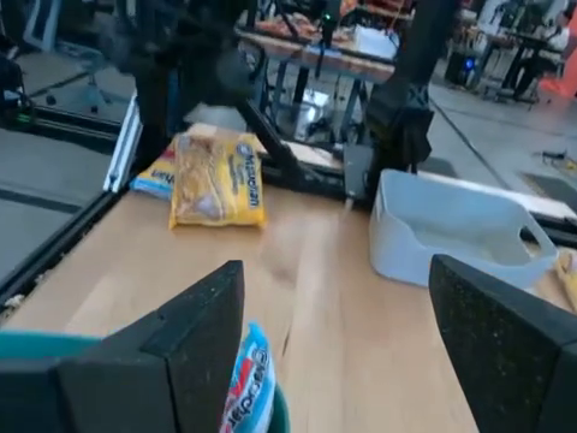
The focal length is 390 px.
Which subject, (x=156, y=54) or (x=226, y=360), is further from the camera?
(x=156, y=54)

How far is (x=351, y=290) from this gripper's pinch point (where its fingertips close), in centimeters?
33.5

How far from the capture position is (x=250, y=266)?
1.429 feet

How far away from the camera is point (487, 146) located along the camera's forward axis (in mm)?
3910

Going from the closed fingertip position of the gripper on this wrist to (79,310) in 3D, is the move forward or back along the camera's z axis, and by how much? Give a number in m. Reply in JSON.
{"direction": "forward", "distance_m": 0.234}

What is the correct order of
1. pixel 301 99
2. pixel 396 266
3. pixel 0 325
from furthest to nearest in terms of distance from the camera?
pixel 301 99
pixel 396 266
pixel 0 325

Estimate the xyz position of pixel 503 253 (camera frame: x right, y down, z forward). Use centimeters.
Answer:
(27.9, 4.8, 50.4)

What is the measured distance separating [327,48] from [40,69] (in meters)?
2.686

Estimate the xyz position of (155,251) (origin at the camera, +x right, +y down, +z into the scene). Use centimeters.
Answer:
(-14.4, 3.8, 42.8)

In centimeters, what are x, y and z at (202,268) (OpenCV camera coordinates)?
(-9.1, 5.5, 41.9)

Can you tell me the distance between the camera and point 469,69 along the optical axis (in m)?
5.419

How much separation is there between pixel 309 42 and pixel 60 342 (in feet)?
5.912

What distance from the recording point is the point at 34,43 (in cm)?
232.1

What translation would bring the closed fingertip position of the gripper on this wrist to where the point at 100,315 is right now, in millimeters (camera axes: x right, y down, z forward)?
(-176, 68, 234)

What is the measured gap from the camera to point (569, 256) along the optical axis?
0.518m

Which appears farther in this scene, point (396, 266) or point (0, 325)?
point (396, 266)

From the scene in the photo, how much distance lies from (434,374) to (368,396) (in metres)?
0.074

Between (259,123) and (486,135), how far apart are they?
14.140 feet

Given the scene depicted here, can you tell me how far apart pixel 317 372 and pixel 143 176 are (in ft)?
1.084

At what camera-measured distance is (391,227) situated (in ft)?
1.415

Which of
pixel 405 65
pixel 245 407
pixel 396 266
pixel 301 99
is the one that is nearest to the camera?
pixel 245 407

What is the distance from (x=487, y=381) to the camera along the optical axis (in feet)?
0.256

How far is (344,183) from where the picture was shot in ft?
2.002

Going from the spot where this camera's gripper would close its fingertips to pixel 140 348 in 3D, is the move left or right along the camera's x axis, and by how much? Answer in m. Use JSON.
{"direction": "left", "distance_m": 0.035}

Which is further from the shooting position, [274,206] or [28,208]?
[28,208]

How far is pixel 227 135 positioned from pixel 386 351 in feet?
1.110

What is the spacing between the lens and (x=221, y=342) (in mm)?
84
